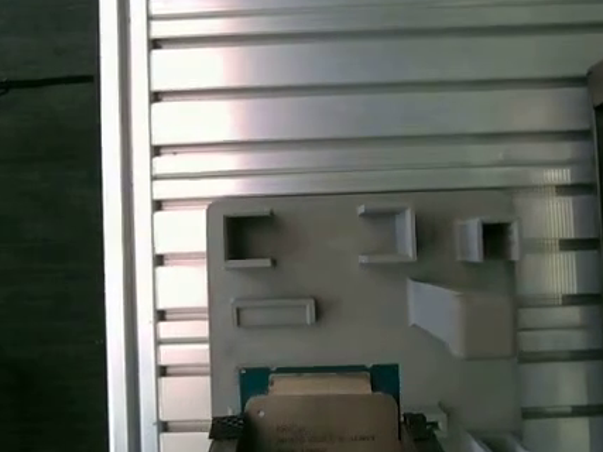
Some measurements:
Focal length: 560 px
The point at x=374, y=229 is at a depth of 400mm.
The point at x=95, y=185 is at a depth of 1243mm.
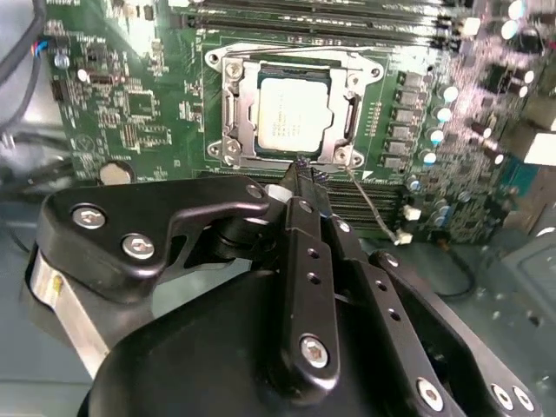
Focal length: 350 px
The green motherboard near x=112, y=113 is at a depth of 213mm.
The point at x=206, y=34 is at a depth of 190mm.
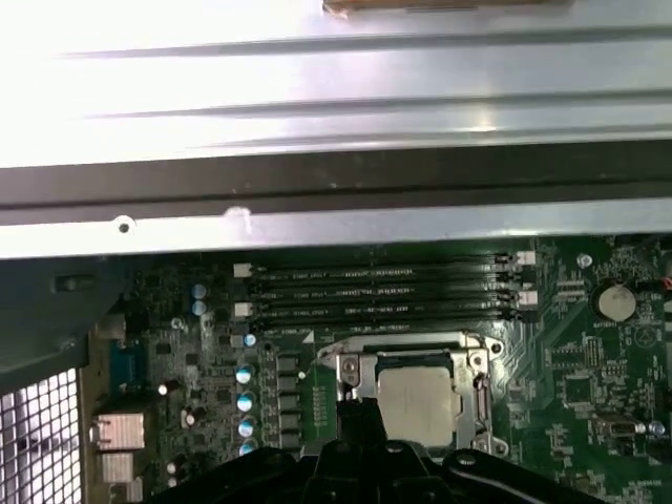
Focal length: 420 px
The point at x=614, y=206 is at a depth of 82mm.
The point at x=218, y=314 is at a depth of 232mm.
